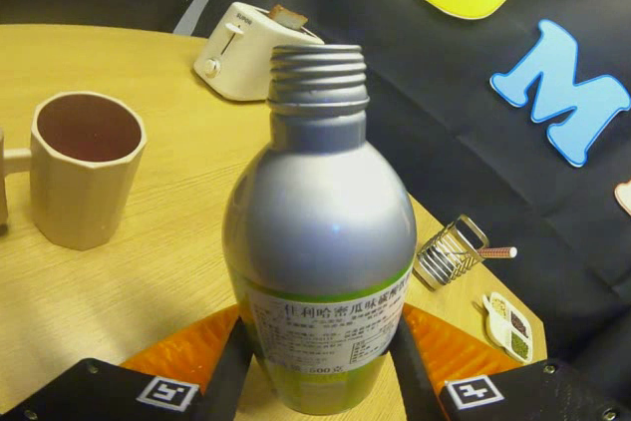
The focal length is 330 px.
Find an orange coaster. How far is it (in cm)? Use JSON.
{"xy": [177, 353], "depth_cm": 9.3}
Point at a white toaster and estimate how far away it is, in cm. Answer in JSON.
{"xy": [247, 51], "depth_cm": 49.0}
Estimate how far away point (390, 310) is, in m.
0.099
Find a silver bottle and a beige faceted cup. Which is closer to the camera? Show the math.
Silver bottle: pixel (317, 225), depth ~ 7.9 cm
Beige faceted cup: pixel (88, 171), depth ~ 16.0 cm
Compare the depths: 7.9 < 16.0
Closer: silver bottle
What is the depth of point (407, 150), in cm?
77.7
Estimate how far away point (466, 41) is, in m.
0.660
